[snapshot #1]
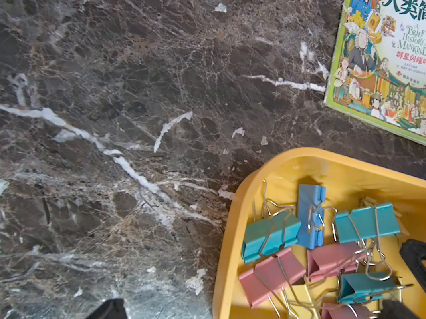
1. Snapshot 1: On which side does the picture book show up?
Right
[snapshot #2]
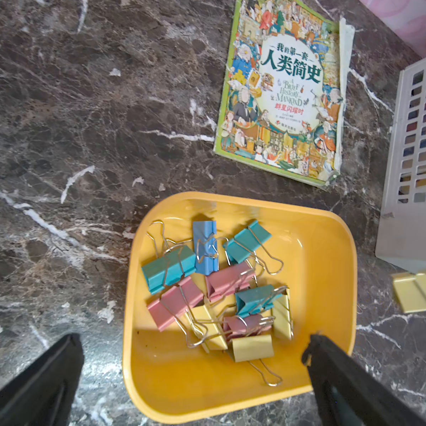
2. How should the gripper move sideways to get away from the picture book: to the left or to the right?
Left
